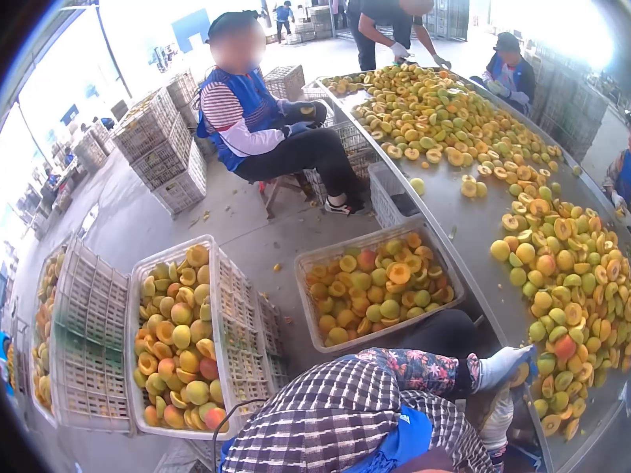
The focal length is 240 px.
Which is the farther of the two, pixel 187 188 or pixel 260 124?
pixel 187 188

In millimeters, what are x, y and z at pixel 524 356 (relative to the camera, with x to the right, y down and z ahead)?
(377, 222, 276)

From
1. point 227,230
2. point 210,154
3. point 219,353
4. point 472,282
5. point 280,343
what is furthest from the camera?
point 210,154

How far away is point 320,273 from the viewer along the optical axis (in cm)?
93.6

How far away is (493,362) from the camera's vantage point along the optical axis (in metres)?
0.304

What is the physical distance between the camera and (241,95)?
0.788 meters

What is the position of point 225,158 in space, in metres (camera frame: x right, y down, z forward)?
(-0.421, -0.359, 1.028)

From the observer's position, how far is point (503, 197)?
0.708 metres

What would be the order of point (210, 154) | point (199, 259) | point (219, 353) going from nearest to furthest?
point (219, 353), point (199, 259), point (210, 154)

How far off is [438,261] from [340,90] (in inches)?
45.05

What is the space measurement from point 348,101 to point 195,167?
1140 millimetres

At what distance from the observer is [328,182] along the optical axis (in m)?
1.132

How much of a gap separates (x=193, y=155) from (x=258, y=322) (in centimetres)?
140.1

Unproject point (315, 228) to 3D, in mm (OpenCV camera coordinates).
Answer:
(2, -41, 1300)

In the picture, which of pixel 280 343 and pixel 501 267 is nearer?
pixel 501 267

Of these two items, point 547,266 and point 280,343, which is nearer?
point 547,266

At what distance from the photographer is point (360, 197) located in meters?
1.206

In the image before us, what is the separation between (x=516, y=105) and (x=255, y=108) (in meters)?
1.733

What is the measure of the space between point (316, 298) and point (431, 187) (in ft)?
1.958

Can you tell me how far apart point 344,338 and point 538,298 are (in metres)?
0.644

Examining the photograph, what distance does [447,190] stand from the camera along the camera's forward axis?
2.462 ft

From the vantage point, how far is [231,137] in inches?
32.19

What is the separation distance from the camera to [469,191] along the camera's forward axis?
0.707m
